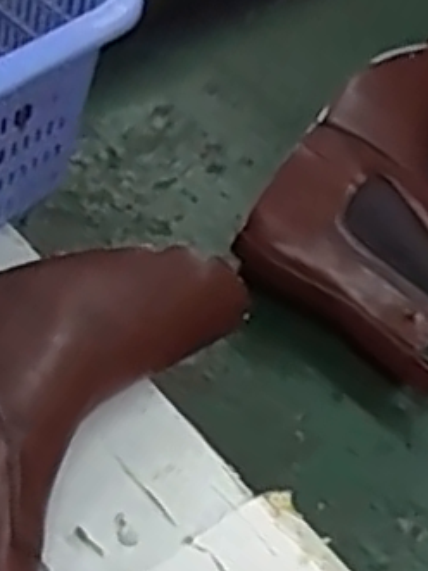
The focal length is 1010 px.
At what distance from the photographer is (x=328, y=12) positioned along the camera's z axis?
0.86 m

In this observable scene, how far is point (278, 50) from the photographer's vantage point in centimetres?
81.5

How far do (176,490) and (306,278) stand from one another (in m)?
0.17

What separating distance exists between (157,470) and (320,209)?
20.3 cm

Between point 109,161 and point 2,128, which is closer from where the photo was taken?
point 2,128

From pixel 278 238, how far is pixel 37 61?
0.20m

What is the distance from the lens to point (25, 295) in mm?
523

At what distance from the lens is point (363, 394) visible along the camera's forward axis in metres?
0.64

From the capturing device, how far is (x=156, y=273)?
54.8cm

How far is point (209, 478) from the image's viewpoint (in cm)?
53.3

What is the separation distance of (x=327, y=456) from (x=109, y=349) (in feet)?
0.51

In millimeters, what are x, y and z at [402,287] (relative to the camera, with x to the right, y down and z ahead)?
(114, 2, 628)

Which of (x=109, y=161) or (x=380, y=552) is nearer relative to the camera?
(x=380, y=552)

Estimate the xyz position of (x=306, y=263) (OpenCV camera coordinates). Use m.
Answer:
(0.056, -0.013, 0.637)

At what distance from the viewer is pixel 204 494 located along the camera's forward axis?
527 mm

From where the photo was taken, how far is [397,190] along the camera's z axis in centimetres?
65.1

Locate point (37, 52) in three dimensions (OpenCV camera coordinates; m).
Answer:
(-0.089, -0.116, 0.510)

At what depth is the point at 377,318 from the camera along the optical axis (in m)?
0.63

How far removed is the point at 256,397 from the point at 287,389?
22 millimetres

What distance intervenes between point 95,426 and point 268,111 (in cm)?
33.0
